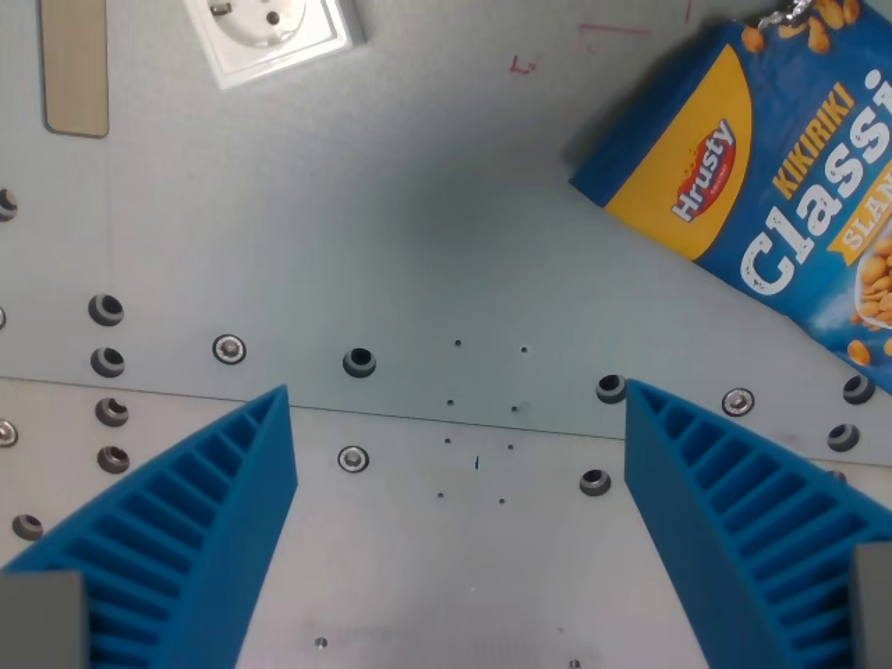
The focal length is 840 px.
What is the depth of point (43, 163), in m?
0.418
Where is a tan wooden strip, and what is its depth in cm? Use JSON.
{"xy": [75, 67], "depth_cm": 40.0}
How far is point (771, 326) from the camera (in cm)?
45.3
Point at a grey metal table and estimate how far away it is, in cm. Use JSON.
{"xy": [417, 209], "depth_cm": 42.6}
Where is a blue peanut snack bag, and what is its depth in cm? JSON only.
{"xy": [781, 181], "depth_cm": 39.2}
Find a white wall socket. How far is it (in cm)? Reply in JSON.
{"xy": [273, 32], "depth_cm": 35.9}
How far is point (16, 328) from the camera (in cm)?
45.1
